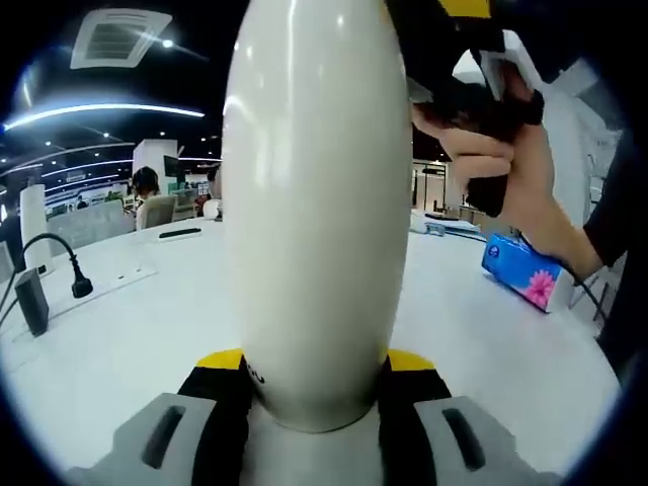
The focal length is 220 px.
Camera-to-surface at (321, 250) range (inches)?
2.1 inches.
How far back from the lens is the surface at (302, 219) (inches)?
2.0 inches.
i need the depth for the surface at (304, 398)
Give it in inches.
2.6 inches.
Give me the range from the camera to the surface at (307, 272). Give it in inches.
2.1 inches.
